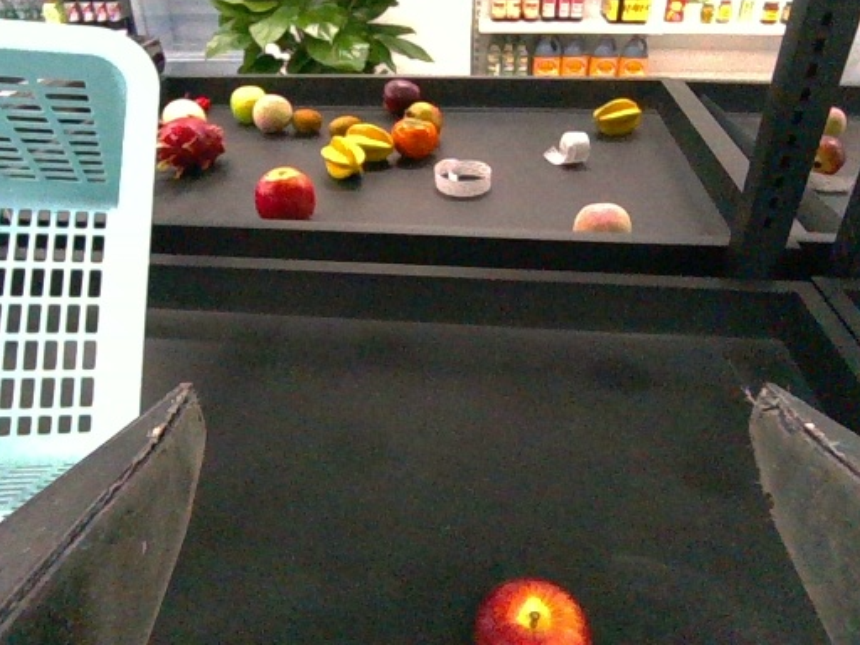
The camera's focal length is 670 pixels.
Prompt: In order to align with the red apple at [528, 610], should the arm translate left or right? Format: JSON
Response: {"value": "right"}

Prompt: Where's the basket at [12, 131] relative to the claw, left or right? Format: JSON
Response: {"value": "left"}

Prompt: How far off is the red apple at [528, 610] from whoever took this picture? Measure in millimeters. Format: JSON
Response: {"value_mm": 447}

Prompt: Along the gripper's pointing direction, how far is the fingertip plane from the basket? Measure in millimeters. Format: JSON
Response: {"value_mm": 339}

